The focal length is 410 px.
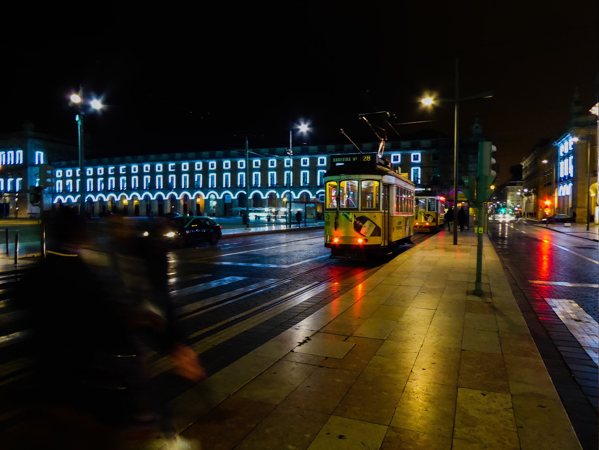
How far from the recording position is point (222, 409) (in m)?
3.42

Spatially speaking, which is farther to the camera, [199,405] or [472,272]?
[472,272]

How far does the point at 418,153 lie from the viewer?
77.0 m

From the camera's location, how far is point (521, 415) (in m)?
3.29

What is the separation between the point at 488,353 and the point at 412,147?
76490mm

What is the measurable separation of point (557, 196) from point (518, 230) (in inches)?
1583

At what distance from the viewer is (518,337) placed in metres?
5.33

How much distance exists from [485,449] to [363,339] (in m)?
2.45

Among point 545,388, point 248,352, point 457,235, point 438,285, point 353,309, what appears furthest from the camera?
point 457,235

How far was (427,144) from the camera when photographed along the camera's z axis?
7556 cm

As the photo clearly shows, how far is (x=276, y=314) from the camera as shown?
6742 mm

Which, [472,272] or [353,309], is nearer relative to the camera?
[353,309]

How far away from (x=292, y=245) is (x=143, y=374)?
17129 mm

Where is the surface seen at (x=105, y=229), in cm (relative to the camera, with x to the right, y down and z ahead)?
(-153, 4, 324)

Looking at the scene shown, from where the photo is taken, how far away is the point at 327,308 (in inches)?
276

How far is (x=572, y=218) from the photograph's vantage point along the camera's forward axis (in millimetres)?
56719

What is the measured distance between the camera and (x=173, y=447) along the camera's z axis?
9.50 ft

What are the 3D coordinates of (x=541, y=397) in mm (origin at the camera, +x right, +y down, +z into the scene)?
(2115, 1507, 3596)

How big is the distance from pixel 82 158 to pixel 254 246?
8379 mm

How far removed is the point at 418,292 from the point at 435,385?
4.42 meters

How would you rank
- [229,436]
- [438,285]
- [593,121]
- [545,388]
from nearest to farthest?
[229,436], [545,388], [438,285], [593,121]

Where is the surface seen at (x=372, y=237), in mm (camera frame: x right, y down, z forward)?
(2305, 393, 13000)

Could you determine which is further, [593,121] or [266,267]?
[593,121]
